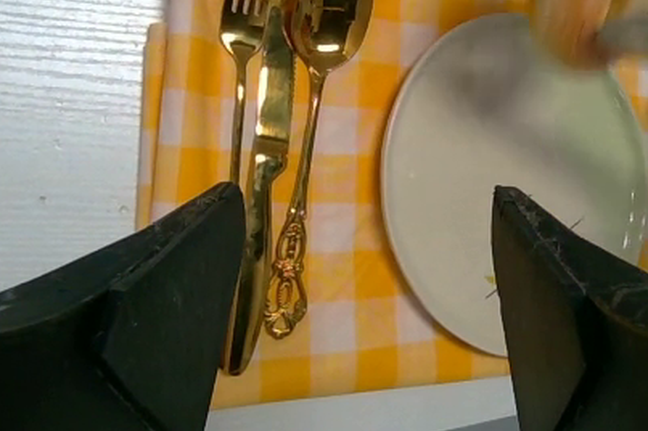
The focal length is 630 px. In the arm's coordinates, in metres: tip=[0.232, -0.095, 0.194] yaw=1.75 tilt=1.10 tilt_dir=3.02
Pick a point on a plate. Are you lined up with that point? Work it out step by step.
Plate: at (488, 114)
Spot straight below the gripper: (187, 205)
Gap right in the image ≈ 0.176 m
Gap up in the image ≈ 0.058 m
Image right, in the arm's axes = (cos(yaw), sin(yaw)) = (cos(1.75), sin(1.75)) = (-0.178, 0.984)
Image up, in the arm's axes = (-sin(yaw), cos(yaw)) = (-0.984, -0.178)
Move = gap right · image right + gap up · image up = 0.176 · (-0.178, 0.984) + 0.058 · (-0.984, -0.178) = (-0.088, 0.163) m
New position = tip + move = (0.232, -0.095) + (-0.088, 0.163) = (0.144, 0.068) m
Length of the move = √((-0.088)² + 0.163²) = 0.185 m
Lined up (within 0.02 m)? 0.185 ≥ 0.02, so no
